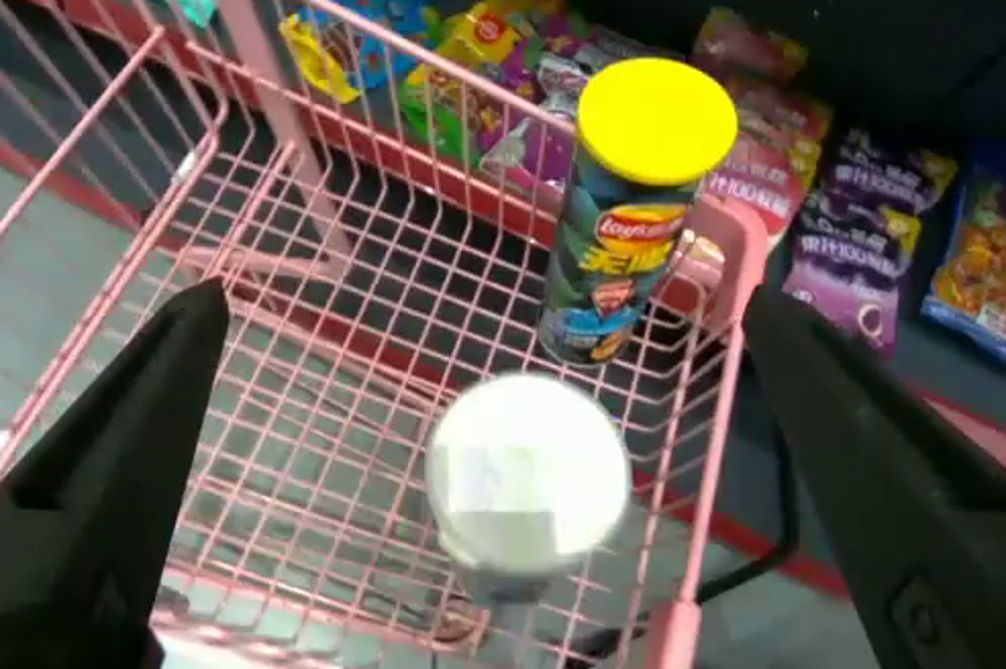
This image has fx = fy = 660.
* **required jaw opening for the white-lidded can:** 0.07 m
* **required jaw opening for the yellow can lid:** 0.07 m
* **true distance the yellow can lid at (656, 109) to the white-lidded can at (529, 468):** 0.18 m
* **nearer item, the white-lidded can vs the yellow can lid:** the white-lidded can
